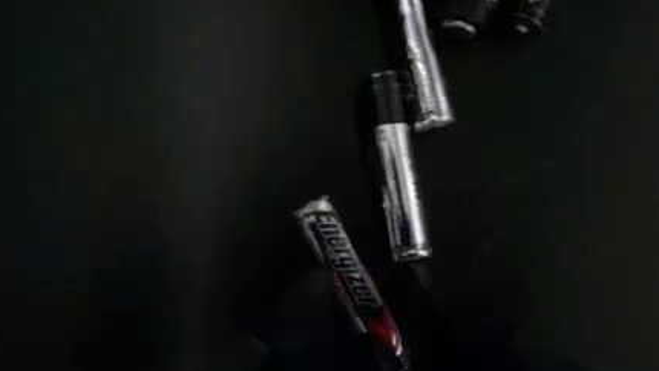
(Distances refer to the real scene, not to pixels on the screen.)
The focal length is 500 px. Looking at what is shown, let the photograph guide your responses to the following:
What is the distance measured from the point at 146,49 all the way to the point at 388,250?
0.250 feet

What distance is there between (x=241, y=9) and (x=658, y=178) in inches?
4.47

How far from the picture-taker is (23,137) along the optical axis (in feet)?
0.38

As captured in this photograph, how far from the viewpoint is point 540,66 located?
0.420 ft

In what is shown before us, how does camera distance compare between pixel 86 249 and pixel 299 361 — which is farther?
pixel 86 249

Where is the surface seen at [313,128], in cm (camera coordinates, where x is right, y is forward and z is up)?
(-0.4, 12.2, 1.4)

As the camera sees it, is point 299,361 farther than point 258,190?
No

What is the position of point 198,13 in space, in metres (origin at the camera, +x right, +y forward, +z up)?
(-0.032, 0.122, 0.042)

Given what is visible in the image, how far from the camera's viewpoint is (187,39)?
0.12 m

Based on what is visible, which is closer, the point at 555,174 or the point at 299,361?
the point at 299,361

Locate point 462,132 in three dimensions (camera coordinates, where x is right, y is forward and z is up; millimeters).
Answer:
(33, 125, 13)

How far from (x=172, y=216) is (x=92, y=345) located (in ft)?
0.12

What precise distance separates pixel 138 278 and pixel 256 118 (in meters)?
0.05

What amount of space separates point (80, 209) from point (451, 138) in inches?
3.60

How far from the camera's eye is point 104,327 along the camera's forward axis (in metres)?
0.12

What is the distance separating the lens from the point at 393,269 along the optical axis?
12.1cm

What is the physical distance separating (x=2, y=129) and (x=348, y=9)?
8.8cm

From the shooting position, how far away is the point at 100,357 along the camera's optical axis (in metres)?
0.11

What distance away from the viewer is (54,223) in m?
0.12

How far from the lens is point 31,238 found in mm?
115

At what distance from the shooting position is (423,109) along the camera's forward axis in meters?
0.12
